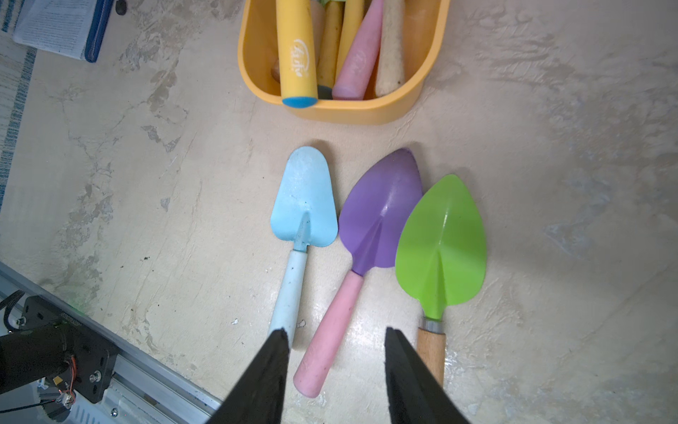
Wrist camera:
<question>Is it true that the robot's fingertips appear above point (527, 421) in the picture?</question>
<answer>yes</answer>
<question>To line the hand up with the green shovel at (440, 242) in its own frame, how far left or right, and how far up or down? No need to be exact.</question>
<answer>right: 0.09 m / down: 0.03 m</answer>
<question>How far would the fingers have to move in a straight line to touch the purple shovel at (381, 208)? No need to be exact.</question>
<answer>0.15 m</answer>
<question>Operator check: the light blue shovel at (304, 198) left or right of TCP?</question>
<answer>left</answer>
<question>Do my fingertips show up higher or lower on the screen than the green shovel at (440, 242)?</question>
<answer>lower</answer>
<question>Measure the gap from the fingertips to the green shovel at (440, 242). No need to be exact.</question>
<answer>0.15 m</answer>
